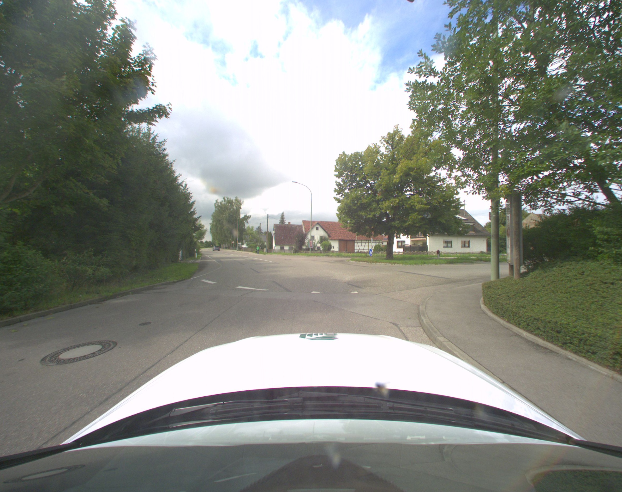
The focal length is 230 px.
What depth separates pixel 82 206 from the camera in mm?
8474

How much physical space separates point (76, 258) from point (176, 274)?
6191 mm

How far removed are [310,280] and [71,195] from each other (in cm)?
863

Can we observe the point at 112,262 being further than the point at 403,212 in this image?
No

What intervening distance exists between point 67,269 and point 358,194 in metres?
17.0

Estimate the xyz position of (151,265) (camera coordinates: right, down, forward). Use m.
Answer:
(-9.33, 1.16, 13.27)

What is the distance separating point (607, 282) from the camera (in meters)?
3.08

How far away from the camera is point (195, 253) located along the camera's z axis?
1144 inches

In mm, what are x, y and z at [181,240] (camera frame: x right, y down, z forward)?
(-10381, -313, 18014)

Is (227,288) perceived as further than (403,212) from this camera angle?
No

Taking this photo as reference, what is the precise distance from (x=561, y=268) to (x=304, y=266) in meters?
13.2

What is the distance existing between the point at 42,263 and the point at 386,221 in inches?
833

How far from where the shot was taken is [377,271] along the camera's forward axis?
41.3 ft

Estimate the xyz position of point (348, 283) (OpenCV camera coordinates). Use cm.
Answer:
(129, 148, 898)

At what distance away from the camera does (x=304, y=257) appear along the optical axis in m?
28.4

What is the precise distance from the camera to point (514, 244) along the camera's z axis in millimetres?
5521

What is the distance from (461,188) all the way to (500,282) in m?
2.03

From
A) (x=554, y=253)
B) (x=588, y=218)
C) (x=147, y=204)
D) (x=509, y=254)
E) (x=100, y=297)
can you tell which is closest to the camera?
(x=588, y=218)

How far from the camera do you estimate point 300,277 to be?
10772 mm

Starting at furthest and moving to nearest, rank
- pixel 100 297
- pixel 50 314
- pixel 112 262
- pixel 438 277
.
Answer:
pixel 438 277, pixel 112 262, pixel 100 297, pixel 50 314

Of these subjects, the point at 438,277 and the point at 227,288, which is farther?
the point at 438,277

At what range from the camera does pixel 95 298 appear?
6613mm

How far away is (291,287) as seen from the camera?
324 inches
